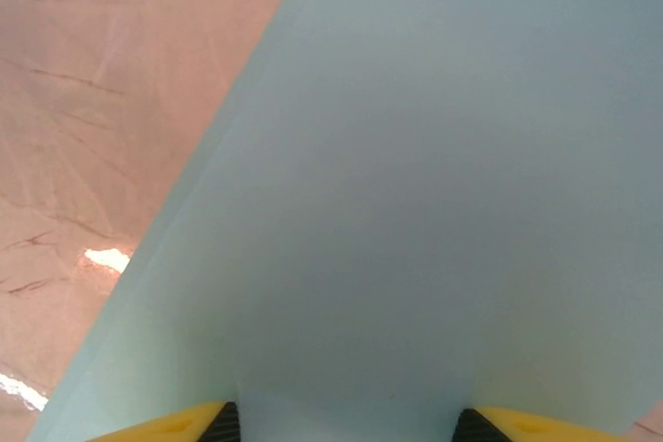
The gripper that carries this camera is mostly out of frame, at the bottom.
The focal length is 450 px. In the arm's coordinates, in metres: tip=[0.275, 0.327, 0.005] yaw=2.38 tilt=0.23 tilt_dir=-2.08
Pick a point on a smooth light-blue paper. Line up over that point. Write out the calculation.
Smooth light-blue paper: at (442, 207)
Spot straight below the gripper: (354, 424)
Offset right in the picture ≈ 0.016 m
Offset up in the picture ≈ 0.046 m
Picture right, in the arm's axes = (cos(yaw), sin(yaw)) = (cos(2.38), sin(2.38)) = (-0.724, 0.690)
Picture up, in the arm's axes = (-sin(yaw), cos(yaw)) = (-0.690, -0.724)
Move = offset right × picture right + offset up × picture up = 0.016 × (-0.724, 0.690) + 0.046 × (-0.690, -0.724) = (-0.043, -0.022) m
Goal = tip + move = (0.275, 0.327) + (-0.043, -0.022) = (0.232, 0.305) m
Length of the move = √((-0.043)² + (-0.022)²) = 0.048 m
Already lined up (within 0.02 m)? 0.048 ≥ 0.02, so no
